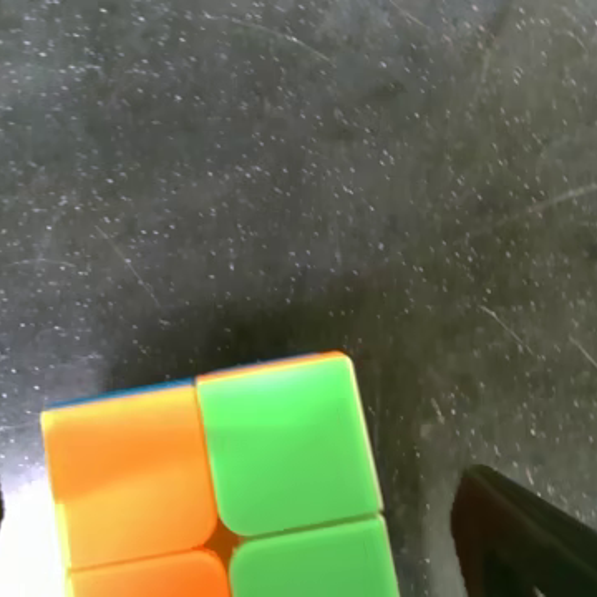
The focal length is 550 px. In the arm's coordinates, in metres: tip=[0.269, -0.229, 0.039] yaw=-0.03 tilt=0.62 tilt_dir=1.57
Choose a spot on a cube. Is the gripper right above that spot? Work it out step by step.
Cube: at (216, 481)
Going straight down, the gripper lands at: (229, 470)
Offset right in the picture: about -0.002 m
Offset up in the picture: about 0.001 m
Picture right, in the arm's axes = (cos(yaw), sin(yaw)) = (cos(-0.03), sin(-0.03)) = (1.000, -0.030)
Picture up, in the arm's axes = (-sin(yaw), cos(yaw)) = (0.030, 1.000)
Move = offset right * picture right + offset up * picture up = -0.002 * (1.000, -0.030) + 0.001 * (0.030, 1.000) = (-0.002, 0.001) m
Target = tip + move = (0.269, -0.229) + (-0.002, 0.001) = (0.267, -0.228) m
Distance to move = sqrt((-0.002)^2 + 0.001^2) = 0.002 m
Lined up (within 0.02 m)? 0.002 < 0.02, so yes
